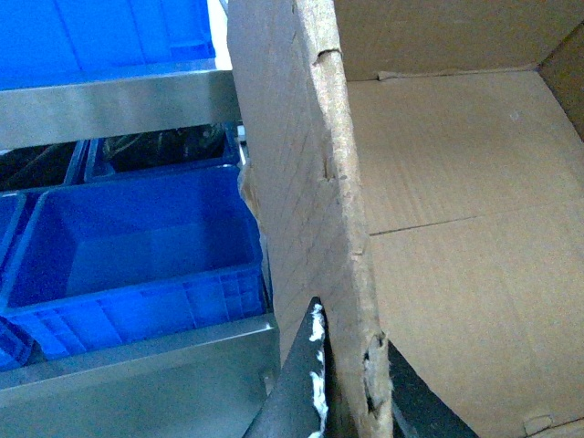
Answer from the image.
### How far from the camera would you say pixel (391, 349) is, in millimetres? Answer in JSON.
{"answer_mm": 71}

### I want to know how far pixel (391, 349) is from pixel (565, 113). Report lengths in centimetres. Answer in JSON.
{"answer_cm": 40.4}

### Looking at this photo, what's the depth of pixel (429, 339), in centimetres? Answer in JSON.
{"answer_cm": 25.2}

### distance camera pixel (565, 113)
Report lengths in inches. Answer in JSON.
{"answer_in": 14.3}

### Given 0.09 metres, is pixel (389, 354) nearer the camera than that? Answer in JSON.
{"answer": true}

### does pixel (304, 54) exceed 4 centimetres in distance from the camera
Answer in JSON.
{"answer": true}

